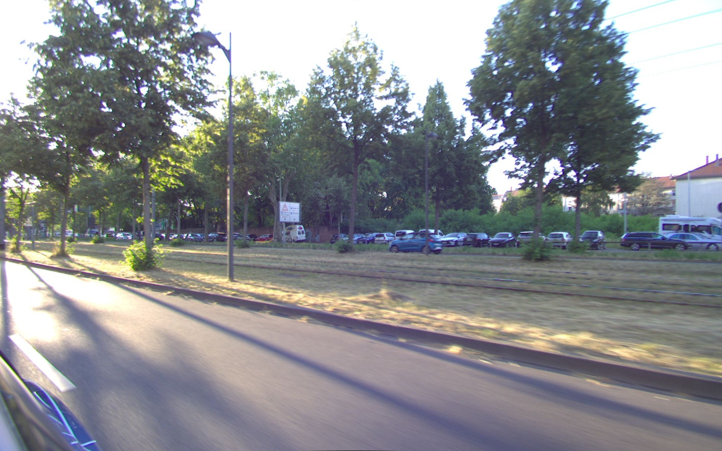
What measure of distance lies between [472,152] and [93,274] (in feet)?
77.7

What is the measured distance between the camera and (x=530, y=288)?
28.4 ft

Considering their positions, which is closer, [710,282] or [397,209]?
[710,282]

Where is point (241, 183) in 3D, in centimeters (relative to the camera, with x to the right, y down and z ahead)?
(-800, -277, 2642)

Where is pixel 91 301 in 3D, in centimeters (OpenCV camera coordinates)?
(-578, 165, 821)

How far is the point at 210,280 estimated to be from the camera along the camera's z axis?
1020 cm

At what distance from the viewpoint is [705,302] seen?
6851mm

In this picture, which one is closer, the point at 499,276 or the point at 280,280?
the point at 280,280

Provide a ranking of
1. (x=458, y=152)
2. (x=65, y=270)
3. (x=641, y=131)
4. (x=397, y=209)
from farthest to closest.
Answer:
(x=397, y=209) > (x=458, y=152) > (x=65, y=270) > (x=641, y=131)

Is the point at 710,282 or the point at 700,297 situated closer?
the point at 700,297

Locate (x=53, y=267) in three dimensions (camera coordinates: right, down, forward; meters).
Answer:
(-12.20, 1.70, 15.18)

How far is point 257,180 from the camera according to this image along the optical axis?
28.5 meters

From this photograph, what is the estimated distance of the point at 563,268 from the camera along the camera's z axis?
1310 cm

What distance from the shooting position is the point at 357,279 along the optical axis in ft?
35.2

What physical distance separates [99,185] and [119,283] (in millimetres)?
42277

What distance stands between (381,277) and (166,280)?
5.89 metres

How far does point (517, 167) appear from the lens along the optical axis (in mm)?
26454

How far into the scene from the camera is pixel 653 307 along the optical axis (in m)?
6.38

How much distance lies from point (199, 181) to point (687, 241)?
1586 inches

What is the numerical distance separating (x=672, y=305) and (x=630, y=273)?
575cm

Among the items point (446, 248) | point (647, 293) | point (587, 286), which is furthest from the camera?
point (446, 248)

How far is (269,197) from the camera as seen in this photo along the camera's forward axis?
169ft

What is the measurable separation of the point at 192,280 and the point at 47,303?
10.00ft
